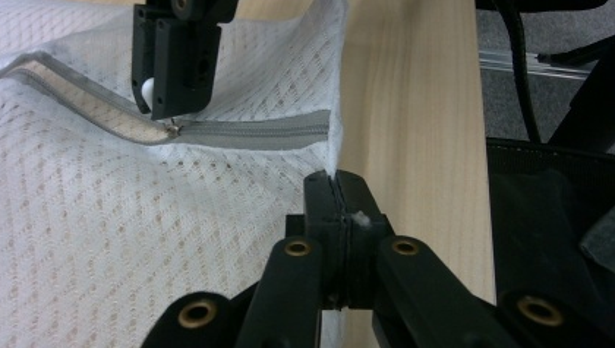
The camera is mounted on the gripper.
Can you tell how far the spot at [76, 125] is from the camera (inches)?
Its depth is about 6.0 in.
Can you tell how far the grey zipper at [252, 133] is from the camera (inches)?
Its depth is about 5.9 in.
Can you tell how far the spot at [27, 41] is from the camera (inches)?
Its depth is about 7.2 in.
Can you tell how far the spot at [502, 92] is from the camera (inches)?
Its depth is about 46.4 in.
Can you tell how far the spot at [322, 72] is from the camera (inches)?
Its depth is about 6.1 in.
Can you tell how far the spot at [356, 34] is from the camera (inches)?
Its depth is about 7.4 in.
